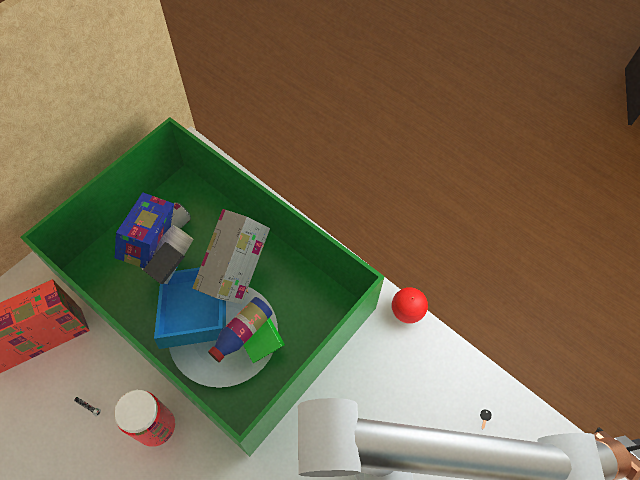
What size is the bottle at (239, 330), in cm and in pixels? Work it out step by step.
Real span ≈ 13.8 cm
Endpoints: (213, 357), (265, 304)
Span in the image = sqrt((265 - 213)^2 + (357 - 304)^2) = 74 px
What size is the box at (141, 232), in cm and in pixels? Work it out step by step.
Real span ≈ 14.5 cm
Endpoints: (124, 261), (161, 199)
Span in the image = sqrt((161 - 124)^2 + (261 - 199)^2) = 72 px
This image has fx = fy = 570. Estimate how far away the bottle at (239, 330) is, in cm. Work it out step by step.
Distance from the camera = focal length * real span / span in the image = 570 * 13.8 / 74 = 106.3 cm
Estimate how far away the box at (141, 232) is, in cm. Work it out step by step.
Distance from the camera = focal length * real span / span in the image = 570 * 14.5 / 72 = 114.8 cm
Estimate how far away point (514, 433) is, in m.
1.14
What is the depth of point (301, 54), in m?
2.46
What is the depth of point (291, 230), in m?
1.24
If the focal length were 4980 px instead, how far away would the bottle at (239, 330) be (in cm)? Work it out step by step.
Distance from the camera = focal length * real span / span in the image = 4980 * 13.8 / 74 = 928.7 cm
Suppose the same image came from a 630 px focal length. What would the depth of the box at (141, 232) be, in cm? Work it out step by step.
Distance from the camera = focal length * real span / span in the image = 630 * 14.5 / 72 = 126.9 cm
